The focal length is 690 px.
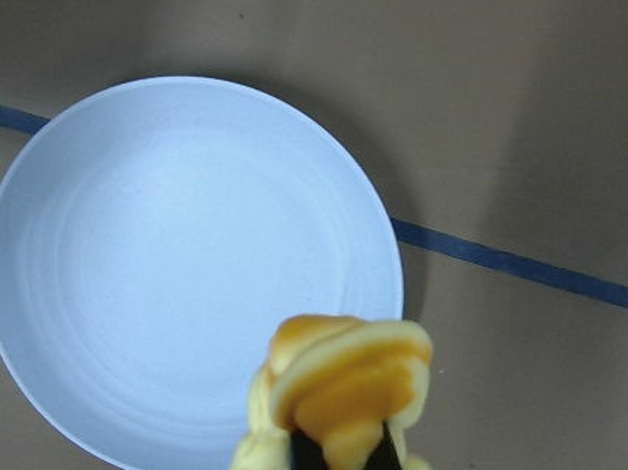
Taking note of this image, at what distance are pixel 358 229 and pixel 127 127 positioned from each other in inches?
4.66

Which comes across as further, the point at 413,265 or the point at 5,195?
the point at 413,265

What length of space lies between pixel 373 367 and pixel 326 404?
0.041 feet

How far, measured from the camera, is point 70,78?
1.068 ft

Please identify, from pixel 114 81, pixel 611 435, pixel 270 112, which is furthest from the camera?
pixel 611 435

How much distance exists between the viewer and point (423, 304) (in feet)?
1.133

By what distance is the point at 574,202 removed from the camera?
33.0 centimetres

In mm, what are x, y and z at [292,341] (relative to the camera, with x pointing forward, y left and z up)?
(153, 5, -24)

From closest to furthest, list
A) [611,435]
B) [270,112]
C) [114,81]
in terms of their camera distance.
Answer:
[270,112] → [114,81] → [611,435]

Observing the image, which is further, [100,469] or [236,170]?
[100,469]

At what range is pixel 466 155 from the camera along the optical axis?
327 millimetres

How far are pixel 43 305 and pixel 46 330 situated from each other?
0.043 ft

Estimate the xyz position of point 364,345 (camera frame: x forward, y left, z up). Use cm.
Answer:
(14.6, -1.1, -2.3)

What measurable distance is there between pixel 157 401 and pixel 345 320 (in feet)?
0.748

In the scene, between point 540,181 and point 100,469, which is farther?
point 100,469

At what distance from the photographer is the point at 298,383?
0.468 feet

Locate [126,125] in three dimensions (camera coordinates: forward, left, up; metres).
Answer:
(0.315, 0.088, 0.051)

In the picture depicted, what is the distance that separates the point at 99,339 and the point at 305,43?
0.599 feet

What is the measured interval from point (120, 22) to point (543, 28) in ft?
0.642

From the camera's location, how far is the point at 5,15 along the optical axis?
1.047 ft

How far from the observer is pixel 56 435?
0.373 m

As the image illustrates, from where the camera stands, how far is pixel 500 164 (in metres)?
0.327

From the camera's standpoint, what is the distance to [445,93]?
320mm
